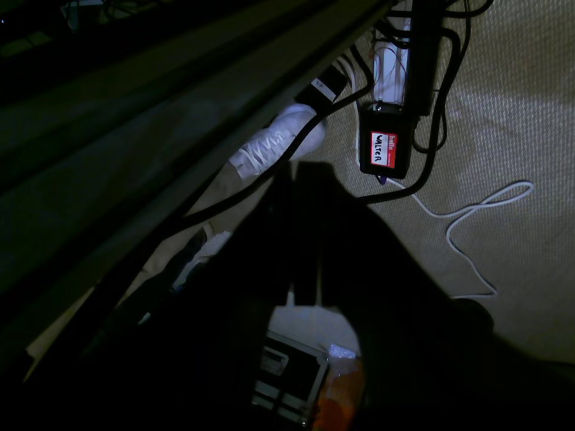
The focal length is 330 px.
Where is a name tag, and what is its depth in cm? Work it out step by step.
Position in the image: (383, 149)
Endpoints: (380, 165), (384, 133)
Apparent size = √((384 - 380)² + (165 - 133)²) = 32 px
Physical size ≈ 6.5 cm
Depth = focal length × physical size / apparent size = 330 × 6.5 / 32 = 67.0 cm
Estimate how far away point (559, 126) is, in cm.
58.9
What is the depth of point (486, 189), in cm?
72.3
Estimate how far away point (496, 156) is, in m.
0.668
